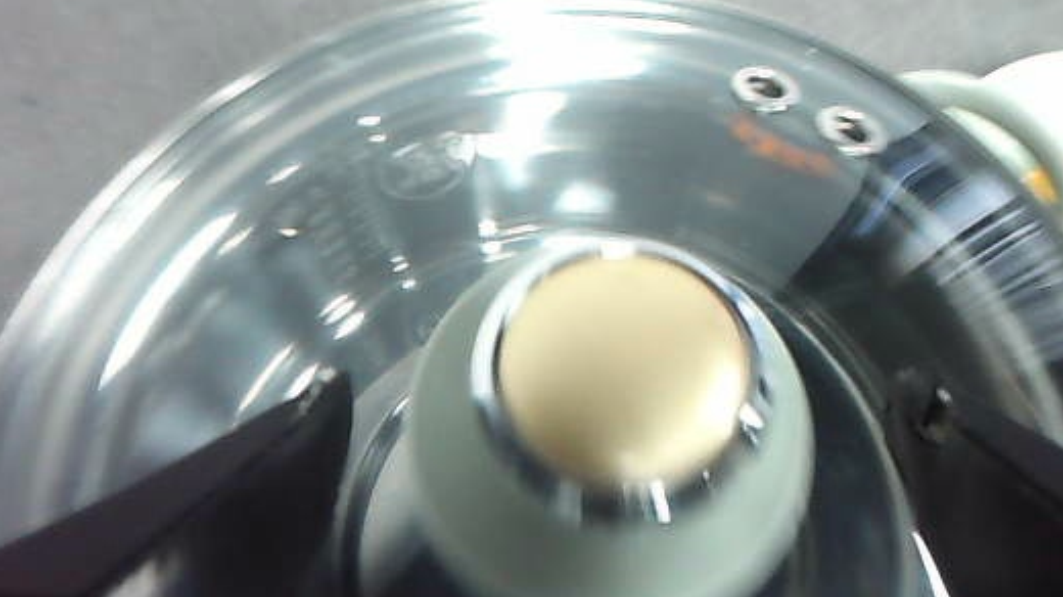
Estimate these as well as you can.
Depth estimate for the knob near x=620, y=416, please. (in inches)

5.6 inches

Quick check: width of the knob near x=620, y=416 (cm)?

3.9 centimeters

